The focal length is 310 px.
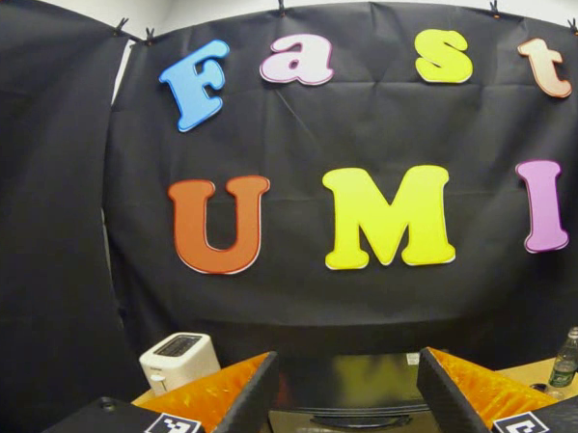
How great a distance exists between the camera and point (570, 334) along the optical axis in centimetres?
38.1

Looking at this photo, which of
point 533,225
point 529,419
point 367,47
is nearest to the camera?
point 529,419

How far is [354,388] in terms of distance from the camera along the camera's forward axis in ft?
1.382

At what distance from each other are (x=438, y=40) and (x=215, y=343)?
4.315 ft

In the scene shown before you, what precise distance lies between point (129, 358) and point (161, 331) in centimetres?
21.1

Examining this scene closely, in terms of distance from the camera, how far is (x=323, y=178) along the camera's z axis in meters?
0.833

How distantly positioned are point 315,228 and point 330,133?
11.99 inches

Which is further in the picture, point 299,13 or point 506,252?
point 299,13

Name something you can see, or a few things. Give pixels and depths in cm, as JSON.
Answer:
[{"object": "black electric oven", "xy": [356, 422], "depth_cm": 33.5}, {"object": "white toaster", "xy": [178, 358], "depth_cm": 60.8}]

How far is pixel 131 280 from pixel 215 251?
36.0 centimetres

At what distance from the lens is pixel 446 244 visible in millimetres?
753

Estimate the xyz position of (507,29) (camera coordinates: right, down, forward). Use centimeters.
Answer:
(76.1, -83.2, 73.1)

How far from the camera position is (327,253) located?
81.9 cm

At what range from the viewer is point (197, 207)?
35.76 inches

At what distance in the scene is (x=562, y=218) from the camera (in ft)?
2.159

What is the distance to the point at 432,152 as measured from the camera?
77.8cm

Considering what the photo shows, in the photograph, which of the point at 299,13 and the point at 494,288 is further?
the point at 299,13

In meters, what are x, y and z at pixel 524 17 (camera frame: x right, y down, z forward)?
(0.869, -0.945, 0.703)
